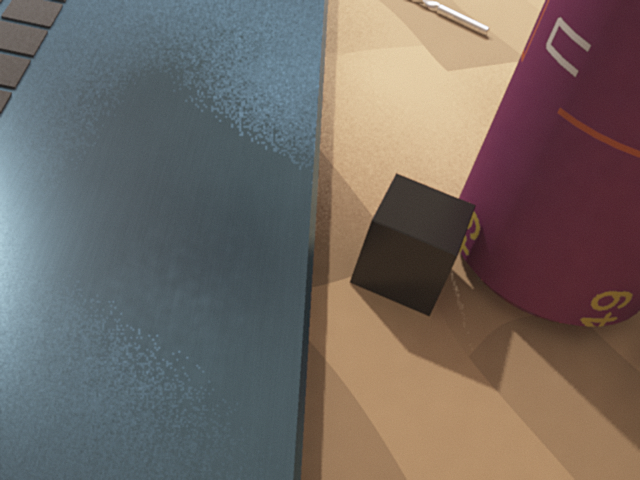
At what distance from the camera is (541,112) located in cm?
20.8

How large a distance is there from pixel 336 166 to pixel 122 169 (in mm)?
75

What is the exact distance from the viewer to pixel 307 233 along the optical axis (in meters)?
0.229

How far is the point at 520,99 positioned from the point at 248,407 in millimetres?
106

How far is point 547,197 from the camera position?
0.214 m

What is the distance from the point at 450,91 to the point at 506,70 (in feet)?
0.127

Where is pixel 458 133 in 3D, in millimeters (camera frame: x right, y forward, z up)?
(51, 307, 40)

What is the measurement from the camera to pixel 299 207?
23.6 centimetres

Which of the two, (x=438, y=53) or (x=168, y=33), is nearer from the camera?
(x=168, y=33)

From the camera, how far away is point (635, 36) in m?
0.183

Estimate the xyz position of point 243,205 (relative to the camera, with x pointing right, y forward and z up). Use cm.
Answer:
(-2.1, 23.1, 1.0)

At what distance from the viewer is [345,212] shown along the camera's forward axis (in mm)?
258

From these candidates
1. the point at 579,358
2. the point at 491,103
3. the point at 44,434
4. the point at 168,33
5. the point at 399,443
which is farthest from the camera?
the point at 491,103

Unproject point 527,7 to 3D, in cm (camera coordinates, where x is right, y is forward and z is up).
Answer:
(10.2, 40.6, 11.4)

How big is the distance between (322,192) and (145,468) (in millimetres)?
120

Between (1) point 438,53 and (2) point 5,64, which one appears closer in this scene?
(2) point 5,64

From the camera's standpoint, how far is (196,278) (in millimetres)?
207

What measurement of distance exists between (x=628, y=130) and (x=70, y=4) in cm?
19.4

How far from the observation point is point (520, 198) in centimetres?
22.0

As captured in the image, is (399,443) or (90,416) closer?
(90,416)

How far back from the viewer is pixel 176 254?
211 mm

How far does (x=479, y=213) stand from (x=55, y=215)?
116 millimetres

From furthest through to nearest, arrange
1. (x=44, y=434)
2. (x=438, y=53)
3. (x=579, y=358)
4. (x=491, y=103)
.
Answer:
(x=438, y=53) → (x=491, y=103) → (x=579, y=358) → (x=44, y=434)
